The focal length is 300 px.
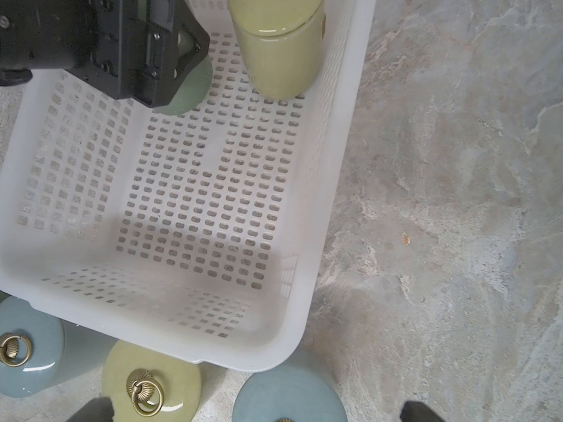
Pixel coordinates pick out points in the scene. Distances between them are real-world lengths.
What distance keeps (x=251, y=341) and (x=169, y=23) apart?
0.223 metres

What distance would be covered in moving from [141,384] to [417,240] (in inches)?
10.36

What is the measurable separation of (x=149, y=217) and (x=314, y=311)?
0.203 metres

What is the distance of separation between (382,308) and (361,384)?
68mm

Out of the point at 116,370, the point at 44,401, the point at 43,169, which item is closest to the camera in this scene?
the point at 116,370

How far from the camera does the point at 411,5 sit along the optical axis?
350 millimetres

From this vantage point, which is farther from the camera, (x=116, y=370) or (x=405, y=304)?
(x=405, y=304)

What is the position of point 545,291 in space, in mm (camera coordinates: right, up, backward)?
(228, -67, -278)

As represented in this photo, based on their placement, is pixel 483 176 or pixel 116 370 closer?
pixel 116 370

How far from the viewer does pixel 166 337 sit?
7.74 inches

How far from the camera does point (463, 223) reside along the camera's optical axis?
0.973ft

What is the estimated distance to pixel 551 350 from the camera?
26.7 cm

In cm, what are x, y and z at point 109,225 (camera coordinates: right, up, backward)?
(-19.2, -1.5, -31.8)

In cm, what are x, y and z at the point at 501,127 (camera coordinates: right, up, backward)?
(20.6, 7.2, -31.3)

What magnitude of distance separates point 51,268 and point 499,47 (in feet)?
1.532

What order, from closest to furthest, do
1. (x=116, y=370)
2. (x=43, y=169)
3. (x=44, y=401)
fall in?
1. (x=116, y=370)
2. (x=43, y=169)
3. (x=44, y=401)

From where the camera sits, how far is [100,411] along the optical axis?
73 millimetres

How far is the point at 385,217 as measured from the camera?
0.304 m

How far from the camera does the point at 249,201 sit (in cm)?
32.0

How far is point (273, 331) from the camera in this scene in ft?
0.686

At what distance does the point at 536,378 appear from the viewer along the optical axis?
0.865ft

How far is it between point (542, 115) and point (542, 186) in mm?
64

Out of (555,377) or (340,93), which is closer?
(340,93)
